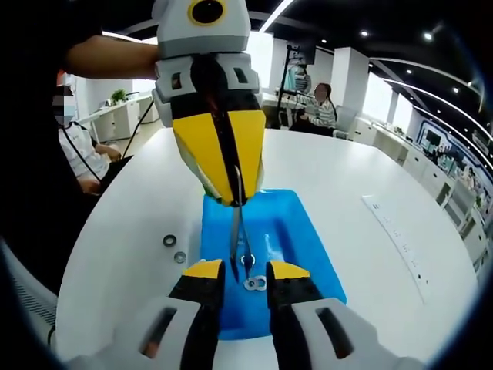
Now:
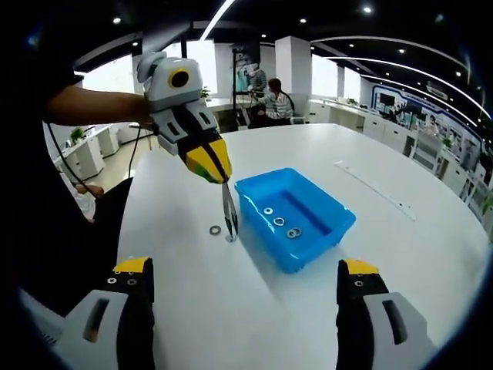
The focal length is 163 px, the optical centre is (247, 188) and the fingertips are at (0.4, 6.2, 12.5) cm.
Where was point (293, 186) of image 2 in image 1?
[290, 216]
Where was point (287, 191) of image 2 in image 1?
[281, 220]
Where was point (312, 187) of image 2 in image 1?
[308, 226]
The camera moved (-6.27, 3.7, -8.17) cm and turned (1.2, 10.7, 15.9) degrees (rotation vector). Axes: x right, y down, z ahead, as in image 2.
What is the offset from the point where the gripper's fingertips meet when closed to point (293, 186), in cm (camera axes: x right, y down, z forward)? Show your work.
In image 1: (290, 216)
Lens distortion: small
Corrected for the turn = (290, 216) rotated by (-1.2, -10.7, -15.9) degrees = (265, 210)
Disparity in x = 265 - 293 = -28 px
Pixels from centre = 265 - 247 = 18 px
Depth = (focal length * move right - pixels from centre * move ahead) / disparity = (163 * (-6.27) - 18 * (-8.17)) / (-28) = (-1022.01 - (-147.06)) / (-28) = -874.95 / (-28) = 31.2 cm
Right of the camera ≈ 9.2 cm
Down from the camera ≈ -0.5 cm
Offset = (right, down, depth) - fingertips = (9.2, -0.5, 31.2) - (0.4, 6.2, 12.5) = (8.8, -6.7, 18.7) cm
Would closing now pinch that exact spot? no
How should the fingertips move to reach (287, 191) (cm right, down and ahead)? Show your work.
In image 1: (281, 220)
Lens distortion: small
Corrected for the turn = (281, 220) rotated by (-1.2, -10.7, -15.9) degrees = (258, 216)
Disparity in x = 258 - 287 = -29 px
Pixels from centre = 258 - 247 = 11 px
Depth = (focal length * move right - pixels from centre * move ahead) / disparity = (163 * (-6.27) - 11 * (-8.17)) / (-29) = (-1022.01 - (-89.87)) / (-29) = -932.14 / (-29) = 32.1 cm
Right of the camera ≈ 8.1 cm
Down from the camera ≈ 0.6 cm
Offset = (right, down, depth) - fingertips = (8.1, 0.6, 32.1) - (0.4, 6.2, 12.5) = (7.7, -5.6, 19.6) cm
Would closing now pinch that exact spot? no
